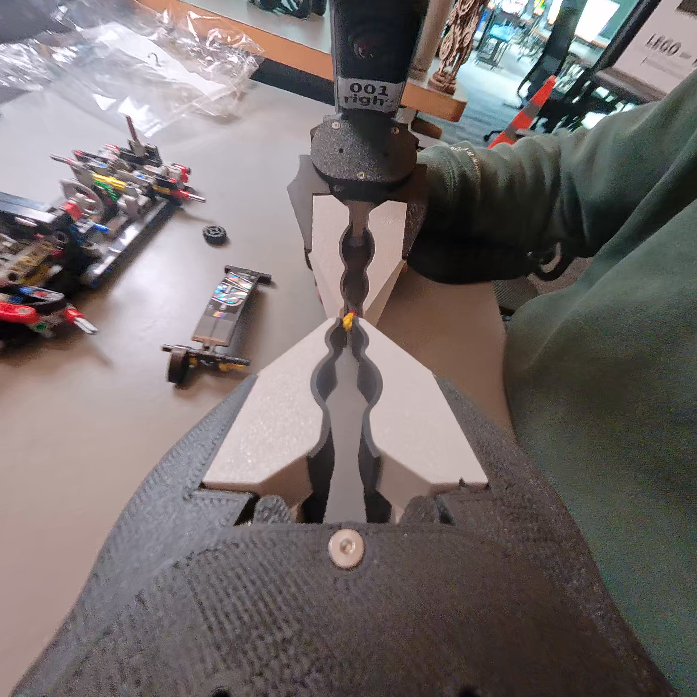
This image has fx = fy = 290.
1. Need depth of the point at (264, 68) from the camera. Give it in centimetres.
Somewhere near 52.6 centimetres.
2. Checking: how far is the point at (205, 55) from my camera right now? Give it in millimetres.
Maybe 432 millimetres.
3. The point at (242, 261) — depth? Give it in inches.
It's about 10.7 inches away.
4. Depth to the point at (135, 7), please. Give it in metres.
Estimated at 0.415 metres.
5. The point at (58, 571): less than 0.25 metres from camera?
yes
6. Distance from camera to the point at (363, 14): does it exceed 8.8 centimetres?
yes
